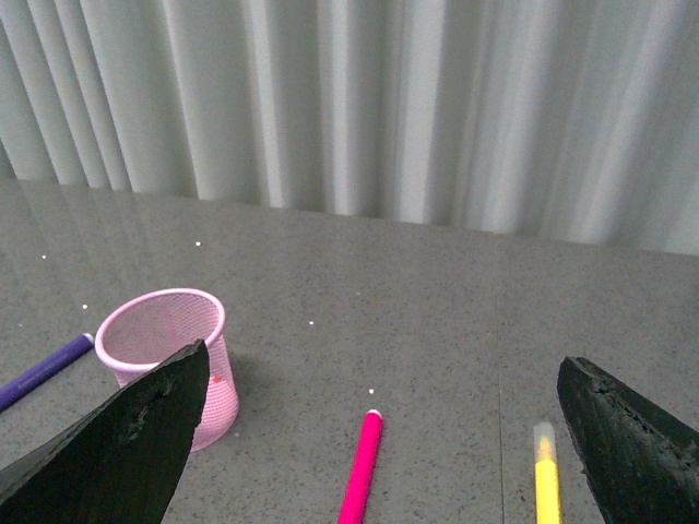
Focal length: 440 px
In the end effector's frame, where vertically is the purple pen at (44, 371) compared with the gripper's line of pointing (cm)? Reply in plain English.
Around 21.2 cm down, I think.
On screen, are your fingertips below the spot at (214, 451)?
No.
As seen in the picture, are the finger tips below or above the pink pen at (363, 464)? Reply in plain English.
The finger tips appear above the pink pen at (363, 464) in the picture.
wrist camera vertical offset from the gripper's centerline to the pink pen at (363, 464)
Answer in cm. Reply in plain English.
21.1 cm down.
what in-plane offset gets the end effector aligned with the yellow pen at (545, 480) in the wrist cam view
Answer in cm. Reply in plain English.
The move is 12.8 cm right and 20.9 cm down.
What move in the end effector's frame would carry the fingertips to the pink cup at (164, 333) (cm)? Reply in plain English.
In the end effector's own frame, reaching the pink cup at (164, 333) takes a move of 16.0 cm left, 15.5 cm down and 20.4 cm forward.
